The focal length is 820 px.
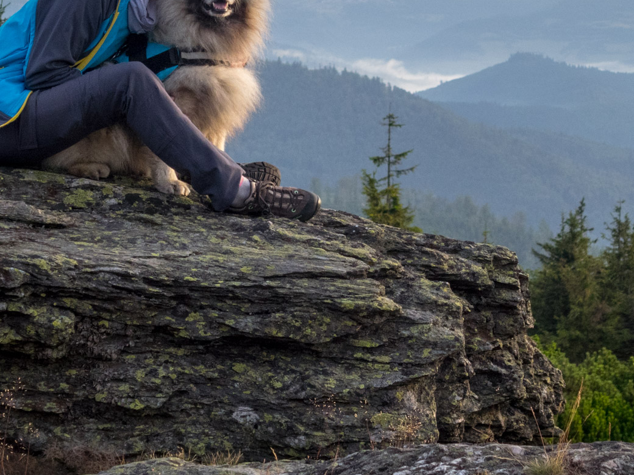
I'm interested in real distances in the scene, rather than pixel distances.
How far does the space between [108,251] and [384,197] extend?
35860 mm

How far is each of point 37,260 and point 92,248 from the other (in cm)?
50

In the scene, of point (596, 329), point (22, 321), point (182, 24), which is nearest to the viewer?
point (22, 321)

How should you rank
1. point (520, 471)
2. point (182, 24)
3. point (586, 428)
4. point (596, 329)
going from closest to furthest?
point (520, 471) < point (182, 24) < point (586, 428) < point (596, 329)

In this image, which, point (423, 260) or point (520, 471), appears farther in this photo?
point (423, 260)

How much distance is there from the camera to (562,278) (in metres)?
42.2

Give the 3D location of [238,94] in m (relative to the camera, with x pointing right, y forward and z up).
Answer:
(-0.78, 8.27, 1.45)

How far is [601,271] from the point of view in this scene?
4300cm

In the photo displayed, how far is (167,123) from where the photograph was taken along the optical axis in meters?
7.20

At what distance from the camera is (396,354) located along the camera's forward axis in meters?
7.37

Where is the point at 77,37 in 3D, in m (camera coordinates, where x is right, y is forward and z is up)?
(-2.09, 7.31, 1.76)

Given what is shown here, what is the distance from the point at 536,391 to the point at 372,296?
2.78 m

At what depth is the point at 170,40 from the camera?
8.08 meters

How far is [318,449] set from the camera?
6.88 meters

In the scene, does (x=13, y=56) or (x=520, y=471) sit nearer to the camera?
(x=520, y=471)

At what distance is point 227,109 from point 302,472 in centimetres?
395

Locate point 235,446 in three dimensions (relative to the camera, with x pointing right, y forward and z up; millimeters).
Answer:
(-649, 6923, -1703)

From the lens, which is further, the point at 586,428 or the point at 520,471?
the point at 586,428

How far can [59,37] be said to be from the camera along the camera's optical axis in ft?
23.7

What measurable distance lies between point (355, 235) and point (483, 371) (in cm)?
197

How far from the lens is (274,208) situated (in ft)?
26.6

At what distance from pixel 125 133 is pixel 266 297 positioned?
7.63 ft

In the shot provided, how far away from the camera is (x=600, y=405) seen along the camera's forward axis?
12294 millimetres
